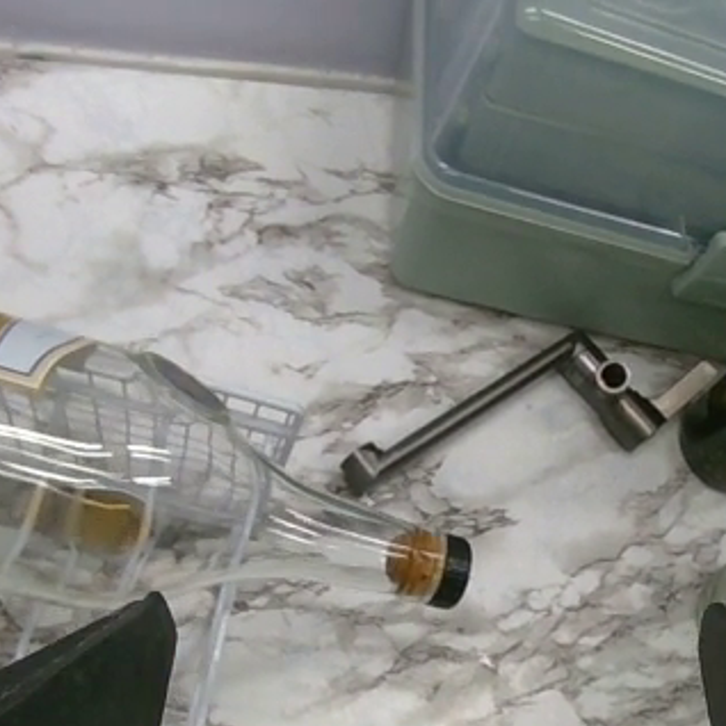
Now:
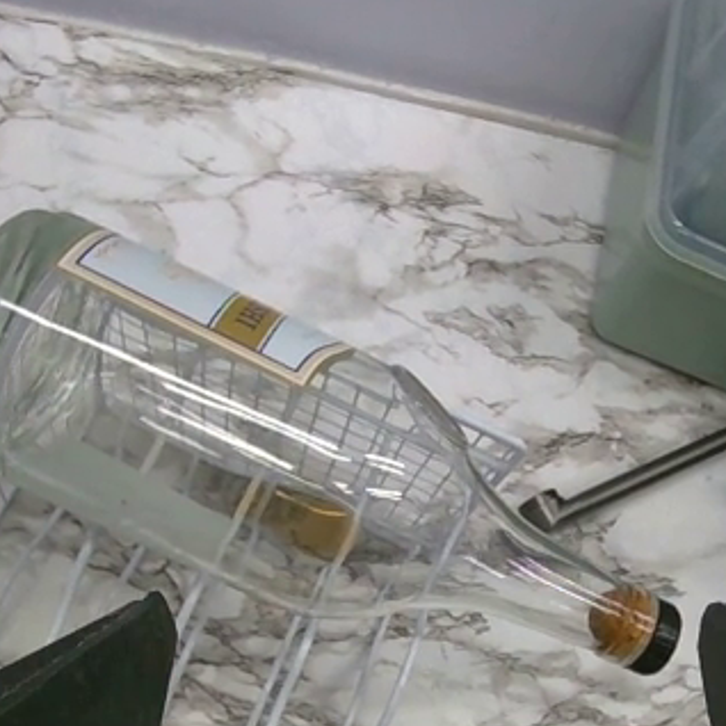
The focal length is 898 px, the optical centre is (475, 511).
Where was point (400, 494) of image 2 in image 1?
[171, 478]
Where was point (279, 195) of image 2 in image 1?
[47, 188]
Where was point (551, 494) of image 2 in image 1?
[369, 447]
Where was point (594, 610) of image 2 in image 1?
[387, 557]
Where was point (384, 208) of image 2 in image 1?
[162, 187]
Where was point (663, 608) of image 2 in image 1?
[451, 542]
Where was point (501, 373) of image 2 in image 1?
[306, 336]
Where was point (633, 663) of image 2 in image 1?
[432, 599]
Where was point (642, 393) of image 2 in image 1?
[452, 334]
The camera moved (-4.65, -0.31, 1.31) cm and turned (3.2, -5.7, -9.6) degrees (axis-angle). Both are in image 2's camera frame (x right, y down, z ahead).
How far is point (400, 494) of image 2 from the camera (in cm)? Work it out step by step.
Match in image 1: (171, 478)
Lens distortion: small
Corrected for the turn = (171, 478) rotated by (-3.2, 5.7, 9.6) degrees = (273, 487)
Shift in x = 273 - 400 = -127 px
Pixels from centre = 273 - 475 = -202 px
Depth = (focal length · move right - pixels from centre · move ahead) / shift = (898 · (-4.65) - (-202) · 1.31) / (-127) = (-4175.7 - (-264.62)) / (-127) = -3911.08 / (-127) = 30.8 cm
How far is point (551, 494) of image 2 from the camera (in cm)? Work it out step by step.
Match in image 1: (369, 447)
Lens distortion: small
Corrected for the turn = (369, 447) rotated by (-3.2, 5.7, 9.6) degrees = (466, 488)
Shift in x = 466 - 551 = -85 px
Pixels from centre = 466 - 475 = -9 px
Depth = (focal length · move right - pixels from centre · move ahead) / shift = (898 · (-4.65) - (-9) · 1.31) / (-85) = (-4175.7 - (-11.79)) / (-85) = -4163.91 / (-85) = 49.0 cm
